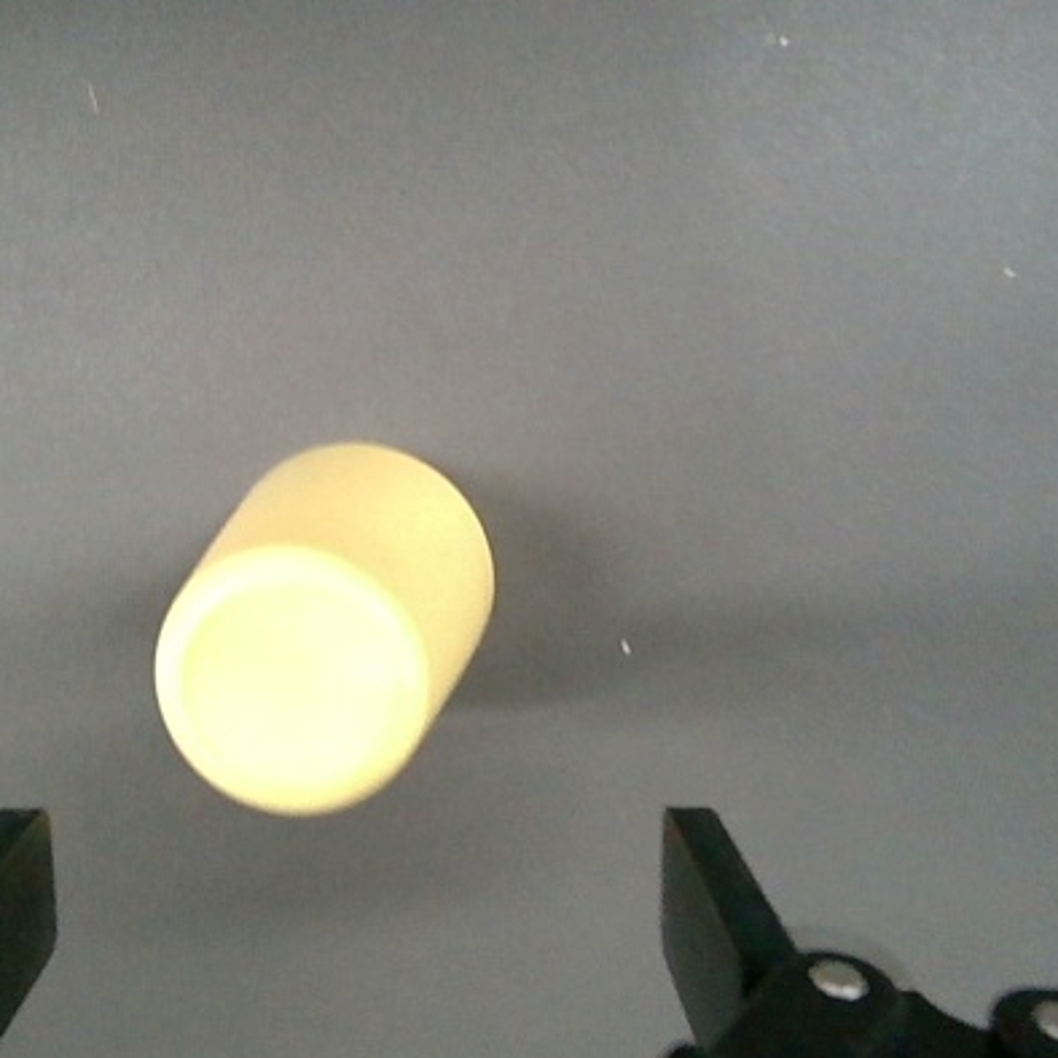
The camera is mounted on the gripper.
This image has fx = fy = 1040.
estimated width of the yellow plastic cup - 6.0 cm
